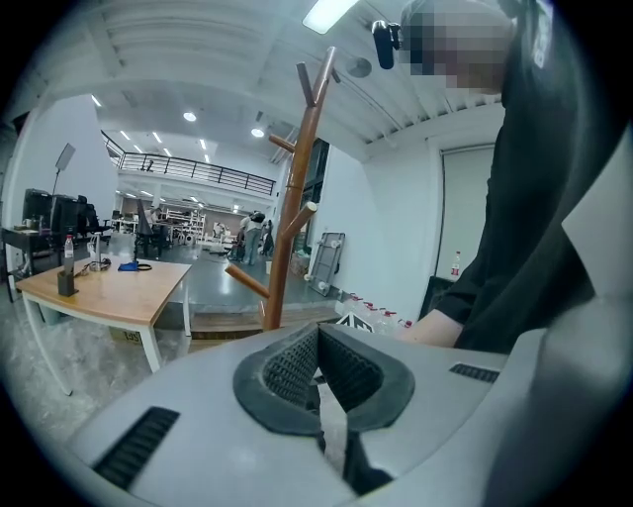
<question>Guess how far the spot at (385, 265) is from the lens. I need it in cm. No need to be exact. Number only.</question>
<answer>183</answer>
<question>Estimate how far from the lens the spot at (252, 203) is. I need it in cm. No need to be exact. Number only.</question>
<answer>552</answer>
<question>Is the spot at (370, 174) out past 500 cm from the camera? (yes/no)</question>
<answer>no</answer>
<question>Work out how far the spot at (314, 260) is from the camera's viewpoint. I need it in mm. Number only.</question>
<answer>3042</answer>
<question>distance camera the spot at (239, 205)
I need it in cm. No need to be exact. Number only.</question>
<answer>531</answer>
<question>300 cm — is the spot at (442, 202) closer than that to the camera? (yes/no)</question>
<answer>yes</answer>
